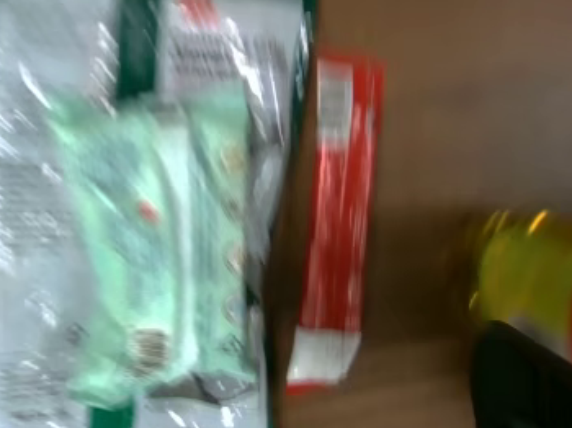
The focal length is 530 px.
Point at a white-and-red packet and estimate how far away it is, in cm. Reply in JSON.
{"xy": [348, 75], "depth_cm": 23.6}
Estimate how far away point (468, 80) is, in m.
0.244
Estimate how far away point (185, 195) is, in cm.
19.7
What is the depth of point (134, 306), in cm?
19.6
